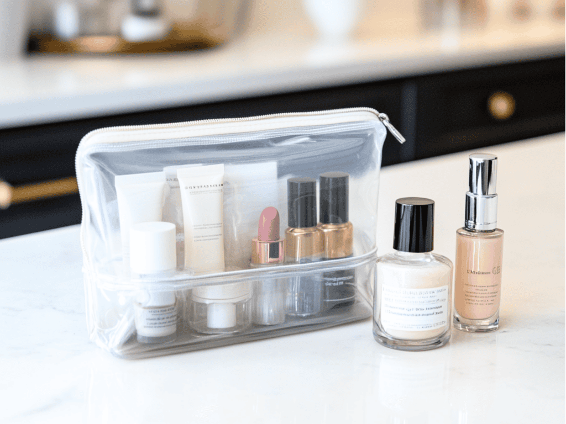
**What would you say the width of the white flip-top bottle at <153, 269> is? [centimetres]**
I'd estimate 2.4 centimetres.

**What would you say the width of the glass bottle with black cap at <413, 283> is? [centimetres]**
I'd estimate 4.5 centimetres.

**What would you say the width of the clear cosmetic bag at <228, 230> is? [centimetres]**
I'd estimate 18.5 centimetres.

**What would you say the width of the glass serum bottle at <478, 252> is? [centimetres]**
I'd estimate 2.9 centimetres.

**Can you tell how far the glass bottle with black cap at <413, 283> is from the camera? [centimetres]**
About 63.6 centimetres from the camera.

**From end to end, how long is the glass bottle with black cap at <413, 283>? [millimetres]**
It's about 92 millimetres long.

